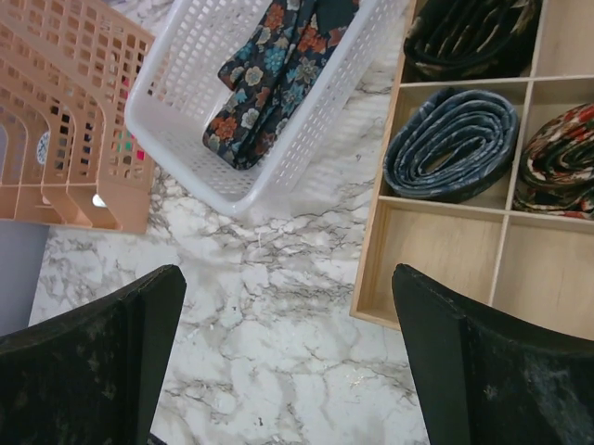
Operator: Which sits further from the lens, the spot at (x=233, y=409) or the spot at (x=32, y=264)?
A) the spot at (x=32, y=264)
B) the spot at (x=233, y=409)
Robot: A
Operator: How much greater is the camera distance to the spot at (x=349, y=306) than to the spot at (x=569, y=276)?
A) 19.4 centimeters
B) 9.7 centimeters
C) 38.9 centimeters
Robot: B
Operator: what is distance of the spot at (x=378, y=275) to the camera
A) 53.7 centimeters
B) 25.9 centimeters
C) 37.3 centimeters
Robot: C
